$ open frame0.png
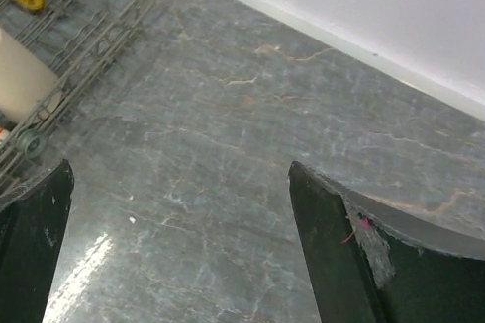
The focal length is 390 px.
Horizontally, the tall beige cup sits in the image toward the left.
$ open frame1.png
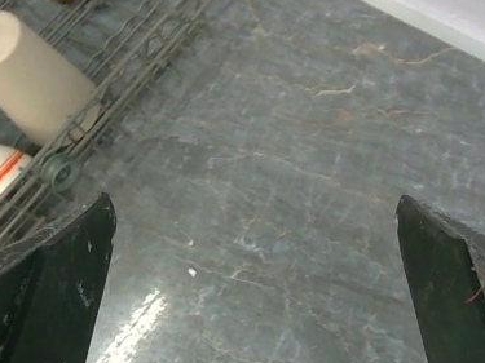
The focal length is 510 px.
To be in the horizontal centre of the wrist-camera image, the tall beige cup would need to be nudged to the right.
